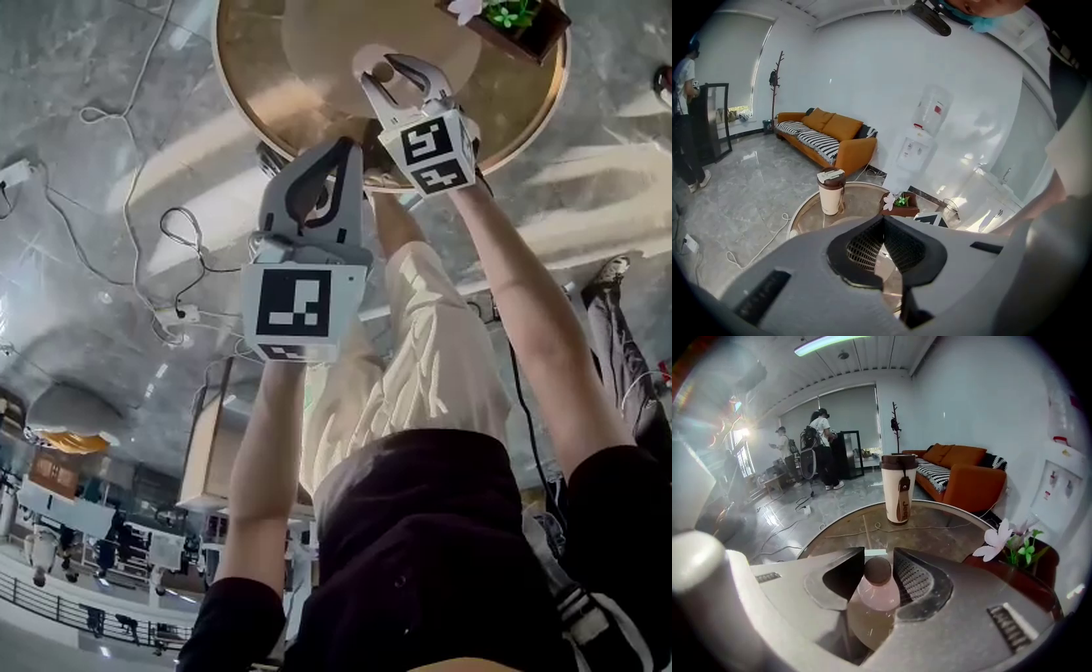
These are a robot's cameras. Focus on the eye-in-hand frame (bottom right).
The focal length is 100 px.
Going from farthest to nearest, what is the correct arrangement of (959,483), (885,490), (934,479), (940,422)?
(940,422) → (934,479) → (959,483) → (885,490)

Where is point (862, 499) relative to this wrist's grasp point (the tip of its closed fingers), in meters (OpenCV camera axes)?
(-0.250, -0.067, 1.290)

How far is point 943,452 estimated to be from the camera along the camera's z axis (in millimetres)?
1190

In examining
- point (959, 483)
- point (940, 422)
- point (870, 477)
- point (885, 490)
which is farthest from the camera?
point (870, 477)

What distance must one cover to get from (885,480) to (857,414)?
3204 mm

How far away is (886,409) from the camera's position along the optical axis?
6.953 feet

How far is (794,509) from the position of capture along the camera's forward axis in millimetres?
1273

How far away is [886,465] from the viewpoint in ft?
0.642

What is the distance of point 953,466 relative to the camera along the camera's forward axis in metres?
0.574

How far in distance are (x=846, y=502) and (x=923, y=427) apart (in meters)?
2.432

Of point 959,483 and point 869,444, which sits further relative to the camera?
point 869,444

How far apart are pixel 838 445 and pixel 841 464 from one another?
0.421 meters

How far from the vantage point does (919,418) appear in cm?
206.7

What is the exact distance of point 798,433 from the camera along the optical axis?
7.283ft

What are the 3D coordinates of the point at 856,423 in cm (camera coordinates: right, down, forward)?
(-70.2, -221.1, 236.9)

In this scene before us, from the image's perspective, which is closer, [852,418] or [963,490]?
[963,490]

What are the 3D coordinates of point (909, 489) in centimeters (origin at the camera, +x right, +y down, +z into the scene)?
(6.2, -2.2, 20.8)

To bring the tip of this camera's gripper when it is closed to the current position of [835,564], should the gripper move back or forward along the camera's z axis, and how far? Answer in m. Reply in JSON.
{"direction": "back", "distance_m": 0.041}

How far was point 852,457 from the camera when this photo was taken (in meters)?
2.049

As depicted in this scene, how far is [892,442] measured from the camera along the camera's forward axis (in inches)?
100.67

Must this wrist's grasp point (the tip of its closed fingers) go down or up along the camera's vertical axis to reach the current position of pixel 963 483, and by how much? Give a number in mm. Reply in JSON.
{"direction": "up", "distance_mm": 169}

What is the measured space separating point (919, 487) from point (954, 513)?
1.282 m

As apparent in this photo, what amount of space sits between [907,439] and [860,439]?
1338 millimetres

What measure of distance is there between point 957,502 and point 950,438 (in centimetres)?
126.7

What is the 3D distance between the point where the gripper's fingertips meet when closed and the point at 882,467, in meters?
0.158

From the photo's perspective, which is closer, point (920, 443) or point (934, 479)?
point (934, 479)

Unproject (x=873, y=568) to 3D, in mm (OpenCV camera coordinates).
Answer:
(-7, 68, 87)
